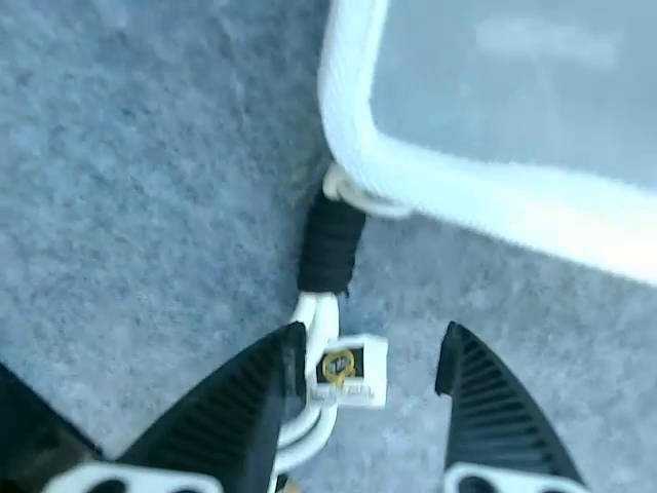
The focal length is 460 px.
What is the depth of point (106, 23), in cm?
12.6
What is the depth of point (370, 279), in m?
0.154
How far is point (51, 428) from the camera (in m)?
0.172
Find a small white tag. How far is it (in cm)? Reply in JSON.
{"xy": [350, 375], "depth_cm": 15.5}
